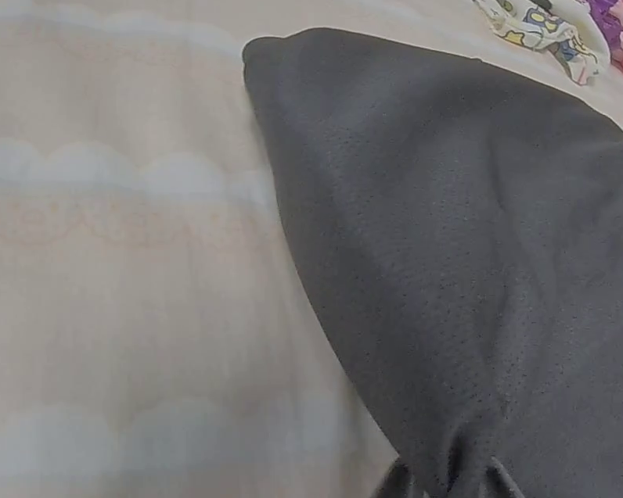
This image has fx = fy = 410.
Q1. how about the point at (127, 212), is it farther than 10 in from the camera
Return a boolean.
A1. False

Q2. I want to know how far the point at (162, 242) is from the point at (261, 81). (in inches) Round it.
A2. Estimated: 3 in.

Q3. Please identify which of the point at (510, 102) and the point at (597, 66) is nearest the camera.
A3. Pretty sure it's the point at (510, 102).

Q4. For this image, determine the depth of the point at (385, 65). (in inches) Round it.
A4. Somewhere near 6 in.

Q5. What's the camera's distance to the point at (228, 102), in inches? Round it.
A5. About 6 in.

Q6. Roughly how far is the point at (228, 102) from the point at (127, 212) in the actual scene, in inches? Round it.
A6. It comes to 2 in.

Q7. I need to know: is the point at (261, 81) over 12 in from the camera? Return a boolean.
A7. False

